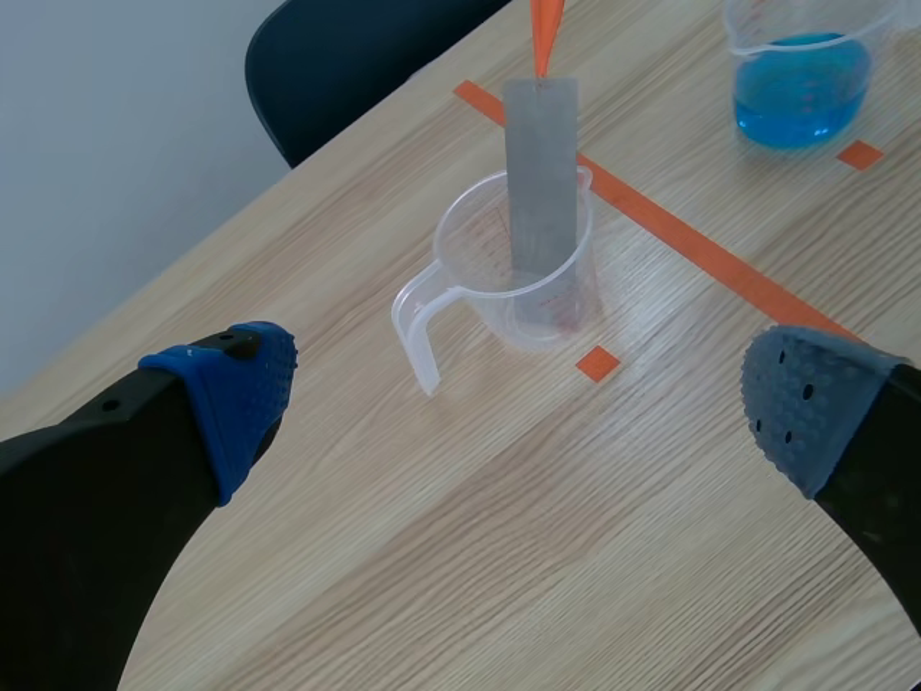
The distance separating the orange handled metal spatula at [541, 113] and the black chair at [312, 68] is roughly 42.9 cm.
